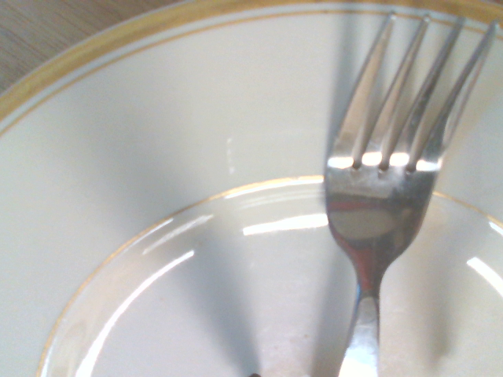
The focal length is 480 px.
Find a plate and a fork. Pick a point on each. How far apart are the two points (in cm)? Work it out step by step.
Plate: pixel (194, 101), depth ≈ 10.8 cm
Fork: pixel (385, 160), depth ≈ 11.8 cm
Gap in the image plane ≈ 4.8 cm
Depth gap = 11.8 - 10.8 = 1.0 cm
Straight-line distance = √(gap in the image plane² + depth gap²) = √(4.8² + 1.0²) = 4.9 cm
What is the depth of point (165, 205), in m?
0.12
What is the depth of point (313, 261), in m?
0.13
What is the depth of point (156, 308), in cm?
13.7
